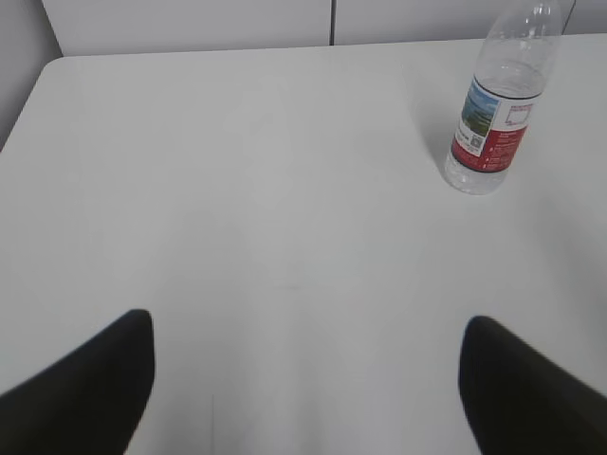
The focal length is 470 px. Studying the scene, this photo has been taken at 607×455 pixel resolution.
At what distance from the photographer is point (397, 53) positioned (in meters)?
0.692

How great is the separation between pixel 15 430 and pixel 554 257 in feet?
1.514

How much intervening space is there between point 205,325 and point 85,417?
0.321 meters

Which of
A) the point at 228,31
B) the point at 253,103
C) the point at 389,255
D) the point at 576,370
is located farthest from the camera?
the point at 228,31

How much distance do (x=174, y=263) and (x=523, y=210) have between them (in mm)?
349

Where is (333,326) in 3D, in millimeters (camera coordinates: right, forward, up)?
(25, 390, -96)

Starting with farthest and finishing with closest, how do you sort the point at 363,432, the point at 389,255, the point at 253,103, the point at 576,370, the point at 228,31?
the point at 228,31 > the point at 253,103 > the point at 389,255 > the point at 576,370 > the point at 363,432

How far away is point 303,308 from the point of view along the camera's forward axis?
0.402 metres

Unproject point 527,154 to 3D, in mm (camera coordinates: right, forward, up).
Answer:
(255, 535, 65)

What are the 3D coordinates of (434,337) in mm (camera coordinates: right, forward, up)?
(107, 383, -103)

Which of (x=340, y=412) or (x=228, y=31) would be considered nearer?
(x=340, y=412)

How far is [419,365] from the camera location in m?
0.367

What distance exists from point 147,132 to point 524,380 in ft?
1.810

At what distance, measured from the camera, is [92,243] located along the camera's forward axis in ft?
1.486

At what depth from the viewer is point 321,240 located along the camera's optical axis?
0.453 metres

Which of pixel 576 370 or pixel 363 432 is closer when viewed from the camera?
pixel 363 432

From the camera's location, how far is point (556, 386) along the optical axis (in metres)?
0.080

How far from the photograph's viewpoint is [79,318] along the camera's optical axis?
1.304ft

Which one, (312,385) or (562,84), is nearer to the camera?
(312,385)

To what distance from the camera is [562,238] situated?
452 mm

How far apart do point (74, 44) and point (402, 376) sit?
2.100ft

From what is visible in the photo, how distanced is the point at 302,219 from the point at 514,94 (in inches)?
8.72

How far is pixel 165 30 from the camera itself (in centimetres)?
68.7
